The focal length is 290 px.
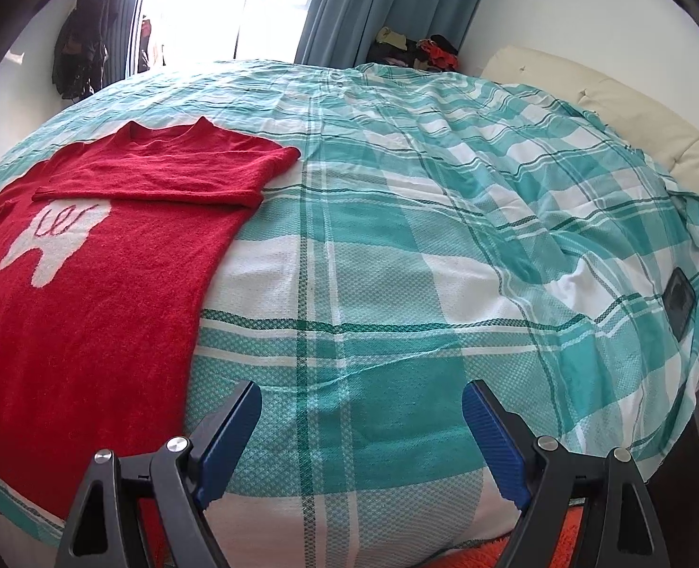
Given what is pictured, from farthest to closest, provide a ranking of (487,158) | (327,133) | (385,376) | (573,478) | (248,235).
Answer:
1. (487,158)
2. (327,133)
3. (248,235)
4. (385,376)
5. (573,478)

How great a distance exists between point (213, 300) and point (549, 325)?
0.867ft

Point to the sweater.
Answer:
(86, 292)

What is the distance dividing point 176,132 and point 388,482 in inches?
18.85

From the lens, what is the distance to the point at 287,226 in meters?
0.227

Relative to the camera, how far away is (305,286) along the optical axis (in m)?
0.185

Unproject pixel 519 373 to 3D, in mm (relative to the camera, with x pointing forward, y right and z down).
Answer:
(168, 116, 60)

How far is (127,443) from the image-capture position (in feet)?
0.289

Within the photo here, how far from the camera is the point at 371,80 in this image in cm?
100.8

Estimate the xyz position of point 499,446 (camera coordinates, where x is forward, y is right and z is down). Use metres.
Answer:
(0.071, 0.046, 0.050)

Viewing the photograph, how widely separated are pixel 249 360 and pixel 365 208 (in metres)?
0.183

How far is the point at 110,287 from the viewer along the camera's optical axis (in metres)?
0.134

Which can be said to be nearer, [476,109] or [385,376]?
[385,376]

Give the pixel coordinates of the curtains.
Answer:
(391, 10)

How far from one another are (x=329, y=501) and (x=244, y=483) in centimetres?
4.0

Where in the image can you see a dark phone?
(678, 301)

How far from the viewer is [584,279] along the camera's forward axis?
0.256 metres

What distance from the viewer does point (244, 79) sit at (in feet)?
2.247

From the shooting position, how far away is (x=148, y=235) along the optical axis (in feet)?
0.579

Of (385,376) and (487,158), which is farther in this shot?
(487,158)
